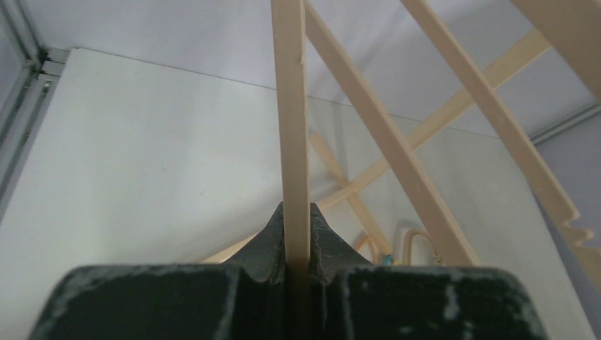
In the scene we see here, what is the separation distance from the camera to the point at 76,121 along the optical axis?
1.553 ft

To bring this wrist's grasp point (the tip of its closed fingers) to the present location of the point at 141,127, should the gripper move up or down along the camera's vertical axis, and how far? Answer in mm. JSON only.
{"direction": "up", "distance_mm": 91}

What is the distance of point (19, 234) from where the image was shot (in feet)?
1.27

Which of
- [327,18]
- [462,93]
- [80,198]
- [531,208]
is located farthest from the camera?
[531,208]

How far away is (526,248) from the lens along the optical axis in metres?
0.72

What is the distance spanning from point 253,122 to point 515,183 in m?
0.73

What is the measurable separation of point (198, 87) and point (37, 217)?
12.86 inches

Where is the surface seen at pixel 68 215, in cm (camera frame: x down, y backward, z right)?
(6.1, -41.5, -32.1)

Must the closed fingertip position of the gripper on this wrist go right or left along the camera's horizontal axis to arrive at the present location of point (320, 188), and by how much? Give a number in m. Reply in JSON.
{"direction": "right", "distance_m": 0.037}

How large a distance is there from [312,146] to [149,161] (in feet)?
0.99

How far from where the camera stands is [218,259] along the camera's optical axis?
1.483 feet

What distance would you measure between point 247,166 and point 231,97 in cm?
15.4

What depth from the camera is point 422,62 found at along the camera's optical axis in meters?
0.61

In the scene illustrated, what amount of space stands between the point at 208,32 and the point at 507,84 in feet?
2.14

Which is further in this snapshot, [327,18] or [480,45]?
[480,45]

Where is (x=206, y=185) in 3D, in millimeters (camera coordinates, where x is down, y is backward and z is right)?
(23, -507, -159)

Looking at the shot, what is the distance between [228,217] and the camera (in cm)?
49.6

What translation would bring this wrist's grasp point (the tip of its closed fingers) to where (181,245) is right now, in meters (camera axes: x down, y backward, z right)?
(0.092, -0.302, -0.177)

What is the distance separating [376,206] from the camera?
61.6 centimetres

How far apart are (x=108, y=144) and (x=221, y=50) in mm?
250

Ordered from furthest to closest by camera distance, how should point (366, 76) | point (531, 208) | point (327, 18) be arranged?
point (531, 208) > point (366, 76) > point (327, 18)

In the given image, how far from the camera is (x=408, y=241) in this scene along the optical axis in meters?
0.59

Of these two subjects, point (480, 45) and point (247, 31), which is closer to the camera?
point (247, 31)

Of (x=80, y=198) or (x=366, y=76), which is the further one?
(x=366, y=76)

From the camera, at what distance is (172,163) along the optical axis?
50.2 centimetres

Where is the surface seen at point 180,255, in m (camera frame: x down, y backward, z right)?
(0.123, -0.444, -0.178)

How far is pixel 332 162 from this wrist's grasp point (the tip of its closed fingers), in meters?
0.47
